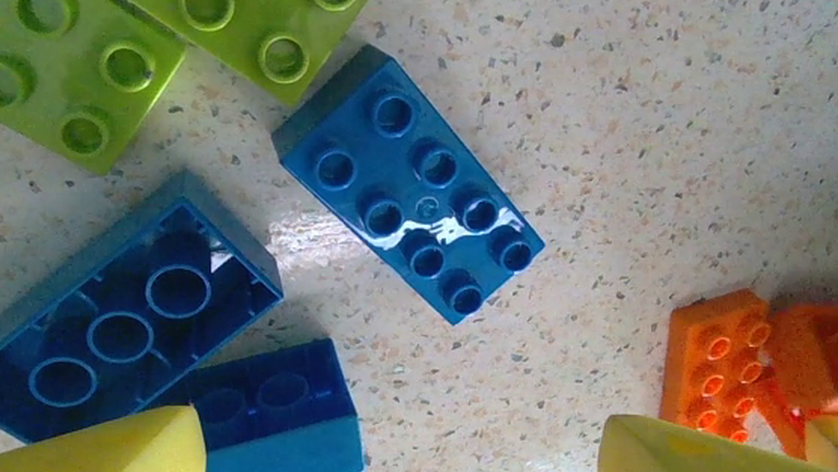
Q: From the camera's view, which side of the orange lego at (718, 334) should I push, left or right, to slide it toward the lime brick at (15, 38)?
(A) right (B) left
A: (A)
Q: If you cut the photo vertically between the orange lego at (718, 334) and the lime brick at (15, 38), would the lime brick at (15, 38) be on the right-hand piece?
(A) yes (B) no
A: (B)
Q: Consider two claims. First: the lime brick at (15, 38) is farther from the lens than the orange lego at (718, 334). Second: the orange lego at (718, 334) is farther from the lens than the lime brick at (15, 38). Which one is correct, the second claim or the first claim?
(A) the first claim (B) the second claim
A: (B)
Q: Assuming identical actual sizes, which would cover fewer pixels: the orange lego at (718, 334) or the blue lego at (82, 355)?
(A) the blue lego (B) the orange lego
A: (B)
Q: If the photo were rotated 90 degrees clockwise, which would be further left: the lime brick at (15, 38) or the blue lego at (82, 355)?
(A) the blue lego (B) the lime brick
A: (A)
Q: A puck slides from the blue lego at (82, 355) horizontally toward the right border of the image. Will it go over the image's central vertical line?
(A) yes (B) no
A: (A)
